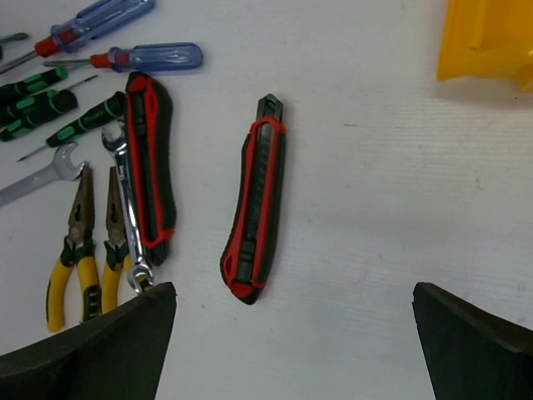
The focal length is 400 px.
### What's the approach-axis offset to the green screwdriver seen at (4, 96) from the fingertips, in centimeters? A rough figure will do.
26 cm

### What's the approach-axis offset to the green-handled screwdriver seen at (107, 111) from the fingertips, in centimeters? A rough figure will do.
22 cm

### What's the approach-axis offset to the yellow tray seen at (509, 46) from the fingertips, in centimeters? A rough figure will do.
11 cm

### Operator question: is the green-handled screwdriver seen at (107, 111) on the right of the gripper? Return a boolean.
false

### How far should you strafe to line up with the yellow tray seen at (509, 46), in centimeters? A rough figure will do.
right: 11 cm

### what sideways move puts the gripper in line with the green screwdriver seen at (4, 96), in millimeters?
left: 270 mm

